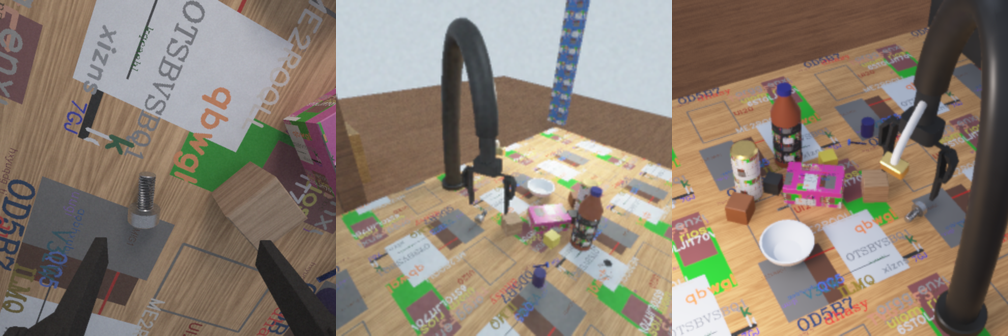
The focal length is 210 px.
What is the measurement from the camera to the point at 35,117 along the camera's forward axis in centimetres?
18.8

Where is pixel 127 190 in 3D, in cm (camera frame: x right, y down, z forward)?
(-4.0, 2.3, 21.2)

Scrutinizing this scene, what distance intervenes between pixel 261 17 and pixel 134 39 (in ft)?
0.35

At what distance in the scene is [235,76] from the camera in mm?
187

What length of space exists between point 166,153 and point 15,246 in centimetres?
18.5

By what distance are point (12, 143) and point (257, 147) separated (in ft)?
0.75

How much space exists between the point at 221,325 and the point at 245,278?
7.7 centimetres

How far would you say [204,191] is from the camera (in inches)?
8.54

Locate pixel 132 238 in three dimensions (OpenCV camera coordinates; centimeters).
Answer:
(-3.8, 7.5, 22.8)

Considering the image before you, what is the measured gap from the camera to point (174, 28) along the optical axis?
17.4cm

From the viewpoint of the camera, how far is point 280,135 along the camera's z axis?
0.672ft

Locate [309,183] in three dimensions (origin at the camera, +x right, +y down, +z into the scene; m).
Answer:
(0.148, 0.016, 0.221)

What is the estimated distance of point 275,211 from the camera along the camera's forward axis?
6.75 inches

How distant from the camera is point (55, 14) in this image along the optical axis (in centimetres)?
16.7

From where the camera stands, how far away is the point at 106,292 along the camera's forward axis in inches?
9.70

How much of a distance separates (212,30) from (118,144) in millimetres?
125

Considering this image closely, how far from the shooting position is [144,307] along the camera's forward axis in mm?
256
